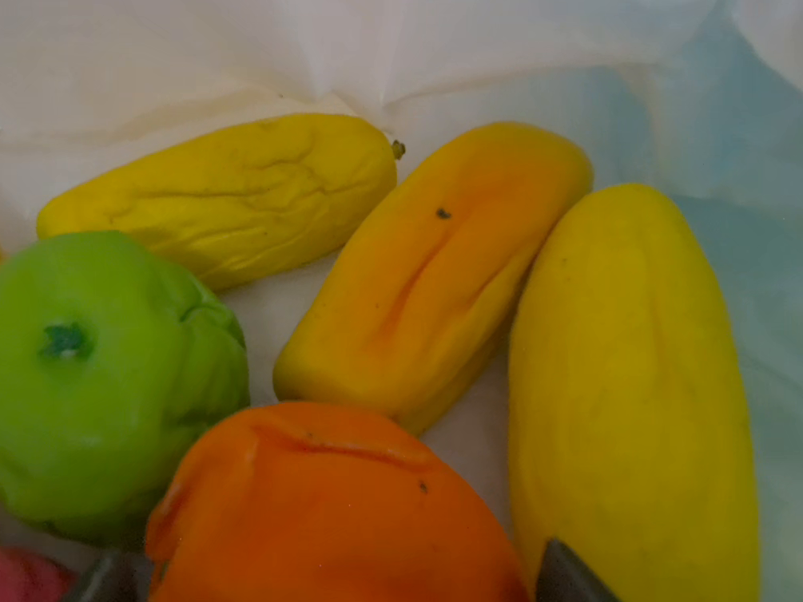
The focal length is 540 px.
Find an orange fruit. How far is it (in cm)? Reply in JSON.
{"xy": [313, 489], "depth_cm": 8.3}
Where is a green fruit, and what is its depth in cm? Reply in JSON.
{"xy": [89, 374], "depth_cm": 10.9}
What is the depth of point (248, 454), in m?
0.086
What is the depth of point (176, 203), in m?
0.161
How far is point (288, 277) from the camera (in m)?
0.191
